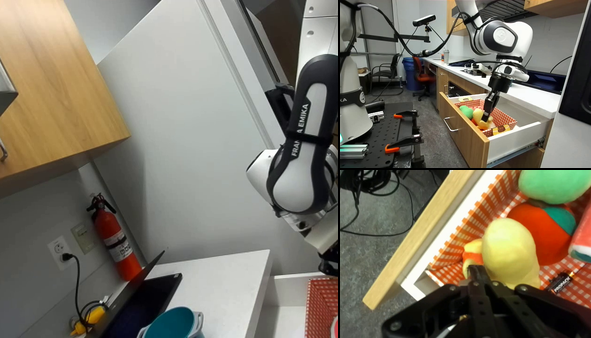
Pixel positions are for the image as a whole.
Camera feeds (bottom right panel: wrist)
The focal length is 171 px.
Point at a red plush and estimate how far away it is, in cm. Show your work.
Position in the image: (540, 235)
Opposite edges: (533, 206), (567, 254)
Span in the image = sqrt((567 - 533)^2 + (254 - 206)^2) = 59 px
Physical span: about 6.9 cm
Depth = focal length * physical span / span in the image = 171 * 6.9 / 59 = 20.0 cm
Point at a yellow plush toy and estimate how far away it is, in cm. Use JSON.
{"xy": [507, 252], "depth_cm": 15.3}
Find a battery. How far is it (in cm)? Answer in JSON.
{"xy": [561, 284], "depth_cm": 25.5}
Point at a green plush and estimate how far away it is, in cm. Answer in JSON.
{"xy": [554, 186], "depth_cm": 16.7}
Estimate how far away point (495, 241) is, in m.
0.16
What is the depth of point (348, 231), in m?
1.20
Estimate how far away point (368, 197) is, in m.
1.12
